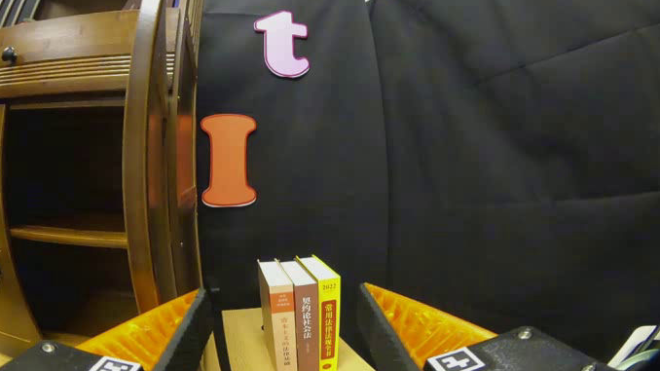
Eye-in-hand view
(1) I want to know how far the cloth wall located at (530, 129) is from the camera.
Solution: 65.4 cm.
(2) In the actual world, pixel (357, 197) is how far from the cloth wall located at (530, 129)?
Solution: 61.1 cm.
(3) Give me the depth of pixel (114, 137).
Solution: 62.6 cm.
